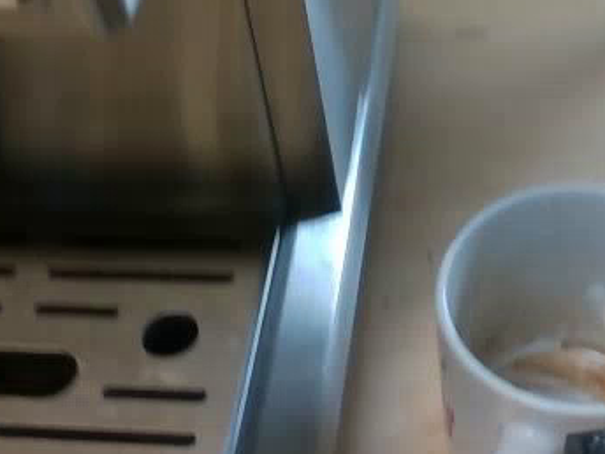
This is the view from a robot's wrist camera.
Find the distance between pixel (502,439) and the camera. Round it. Tell me briefly.
It's about 29 centimeters away.
Tell me the distance between the camera and the white ceramic mug. Round it. Tell me briefly.
35 centimeters, roughly.
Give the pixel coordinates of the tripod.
I'd need a view that shows the tripod, and this one doesn't.
Locate a steel drip tray and estimate the distance from the camera (centimeters).
(16,373), 36 centimeters
